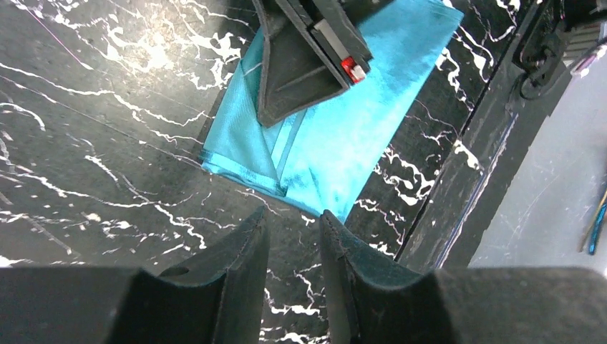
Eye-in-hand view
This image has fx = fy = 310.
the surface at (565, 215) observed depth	49.4 cm
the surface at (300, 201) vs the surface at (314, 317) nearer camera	the surface at (300, 201)
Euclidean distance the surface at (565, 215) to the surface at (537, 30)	30.5 cm
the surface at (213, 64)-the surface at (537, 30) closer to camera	the surface at (213, 64)
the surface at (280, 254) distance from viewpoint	30.9 cm
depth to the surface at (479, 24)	34.2 cm
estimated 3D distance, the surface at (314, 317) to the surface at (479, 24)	37.6 cm
